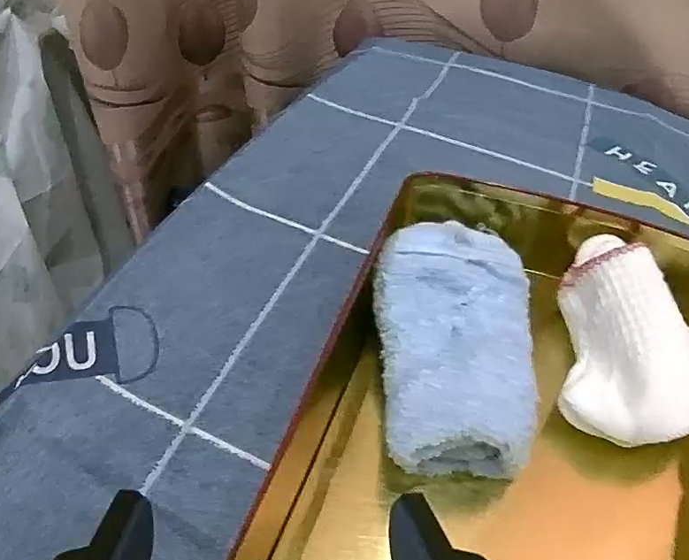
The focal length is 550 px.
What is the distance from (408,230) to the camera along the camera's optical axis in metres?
0.23

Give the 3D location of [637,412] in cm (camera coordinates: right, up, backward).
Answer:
(11.5, -4.6, -18.3)

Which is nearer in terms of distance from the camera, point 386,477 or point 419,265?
point 386,477

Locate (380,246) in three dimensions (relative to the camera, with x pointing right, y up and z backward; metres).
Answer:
(0.015, 0.014, -0.224)

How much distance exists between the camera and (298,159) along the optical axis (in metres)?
0.33

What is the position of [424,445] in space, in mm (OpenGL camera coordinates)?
(27, -52, -167)

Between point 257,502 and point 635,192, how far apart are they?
0.31 m

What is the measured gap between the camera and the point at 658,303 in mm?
198

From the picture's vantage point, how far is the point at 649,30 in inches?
14.72

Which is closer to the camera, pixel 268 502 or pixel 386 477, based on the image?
pixel 268 502

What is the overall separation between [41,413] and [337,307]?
5.74 inches

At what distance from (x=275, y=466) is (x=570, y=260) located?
17.9 centimetres

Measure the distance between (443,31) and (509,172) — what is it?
213mm

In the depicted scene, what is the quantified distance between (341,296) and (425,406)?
9.8 cm

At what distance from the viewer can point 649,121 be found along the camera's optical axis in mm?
390

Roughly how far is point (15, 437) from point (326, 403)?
138mm

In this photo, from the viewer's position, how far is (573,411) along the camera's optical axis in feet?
0.64

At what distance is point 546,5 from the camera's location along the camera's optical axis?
15.94 inches

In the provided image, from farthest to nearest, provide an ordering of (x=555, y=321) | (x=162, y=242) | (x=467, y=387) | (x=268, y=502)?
(x=162, y=242) > (x=555, y=321) > (x=467, y=387) > (x=268, y=502)

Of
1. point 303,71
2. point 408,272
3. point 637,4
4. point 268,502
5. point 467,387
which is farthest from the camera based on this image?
point 303,71

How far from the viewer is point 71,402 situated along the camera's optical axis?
0.699 feet

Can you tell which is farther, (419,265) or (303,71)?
(303,71)

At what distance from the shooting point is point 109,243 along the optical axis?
0.73m
